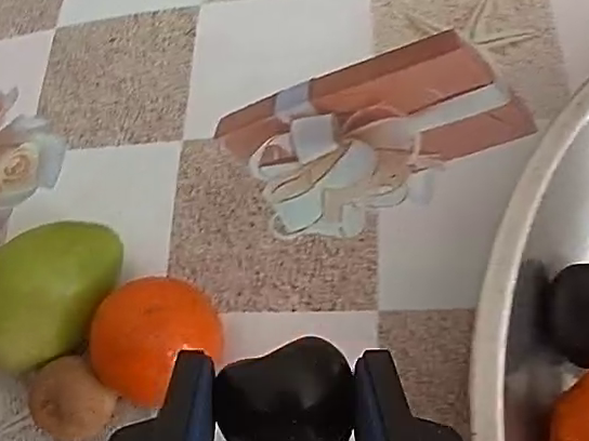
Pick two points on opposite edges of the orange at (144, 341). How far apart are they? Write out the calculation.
Real size: about 3.8 cm
Endpoints: (96, 376), (207, 297)
Apparent size = sqrt((207 - 96)^2 + (376 - 297)^2) = 136 px
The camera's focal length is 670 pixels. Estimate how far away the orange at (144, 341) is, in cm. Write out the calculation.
Depth = focal length * real size / apparent size = 670 * 3.8 / 136 = 18.7 cm
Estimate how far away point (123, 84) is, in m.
0.247
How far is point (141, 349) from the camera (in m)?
0.168
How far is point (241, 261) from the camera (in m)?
0.204
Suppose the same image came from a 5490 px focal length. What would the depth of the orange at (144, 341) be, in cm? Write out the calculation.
Depth = focal length * real size / apparent size = 5490 * 3.8 / 136 = 153.4 cm
